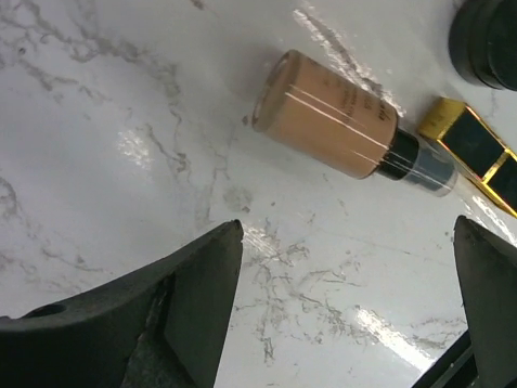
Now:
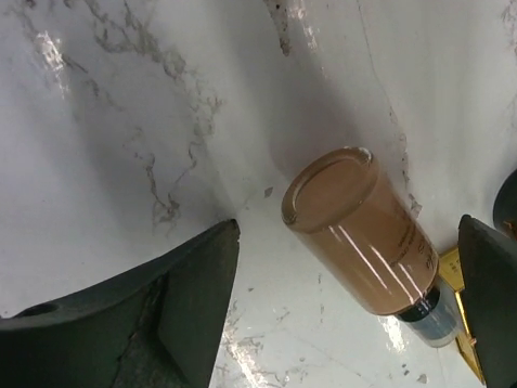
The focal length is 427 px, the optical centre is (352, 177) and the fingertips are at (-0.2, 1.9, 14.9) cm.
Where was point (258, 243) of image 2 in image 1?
[259, 165]
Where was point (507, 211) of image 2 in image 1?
[460, 56]
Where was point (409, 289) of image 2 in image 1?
[371, 143]
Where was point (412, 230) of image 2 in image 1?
[352, 93]
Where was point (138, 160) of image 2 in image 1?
[140, 132]
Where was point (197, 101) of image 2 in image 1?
[158, 71]
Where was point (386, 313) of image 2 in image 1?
[369, 174]
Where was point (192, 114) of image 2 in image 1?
[159, 83]
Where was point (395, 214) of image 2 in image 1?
[327, 86]
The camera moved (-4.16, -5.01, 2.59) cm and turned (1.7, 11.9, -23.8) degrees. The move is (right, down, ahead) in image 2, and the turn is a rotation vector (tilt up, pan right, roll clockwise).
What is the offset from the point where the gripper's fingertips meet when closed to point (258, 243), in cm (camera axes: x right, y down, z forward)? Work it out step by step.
Match in image 1: (259, 165)
Lens distortion: small
With the camera's turn undone = (259, 165) rotated by (-1.7, -11.9, 23.8) degrees = (175, 119)
Shift in y = 119 - 243 = -124 px
Pixels from centre = 119 - 177 = -58 px
Depth = (focal length · move down - pixels from centre · move ahead) / shift = (427 · (-5.01) - (-58) · 2.59) / (-124) = (-2139.27 - (-150.22)) / (-124) = -1989.05 / (-124) = 16.0 cm
Right of the camera = (x - centre x) · depth / focal length = (258 - 352) · 16.0 / 427 = -3.5 cm
Down from the camera = (y - centre y) · depth / focal length = (243 - 177) · 16.0 / 427 = 2.5 cm
Offset = (right, down, depth) - fingertips = (-3.5, 2.5, 16.0) - (-0.2, 1.9, 14.9) = (-3.3, 0.6, 1.1) cm
Between the fingers? maybe
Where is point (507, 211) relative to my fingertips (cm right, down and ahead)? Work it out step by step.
Match in image 1: (460, 56)
Lens distortion: small
With the camera's turn undone = (460, 56) rotated by (-1.7, -11.9, 23.8) degrees = (406, 107)
Shift in y = 107 - 211 = -104 px
Pixels from centre = 107 - 177 = -70 px
Depth = (focal length · move down - pixels from centre · move ahead) / shift = (427 · (-5.01) - (-70) · 2.59) / (-104) = (-2139.27 - (-181.3)) / (-104) = -1957.97 / (-104) = 18.8 cm
Right of the camera = (x - centre x) · depth / focal length = (507 - 352) · 18.8 / 427 = 6.8 cm
Down from the camera = (y - centre y) · depth / focal length = (211 - 177) · 18.8 / 427 = 1.5 cm
Offset = (right, down, depth) - fingertips = (6.8, 1.5, 18.8) - (-0.2, 1.9, 14.9) = (7.0, -0.4, 3.9) cm
Between the fingers? no
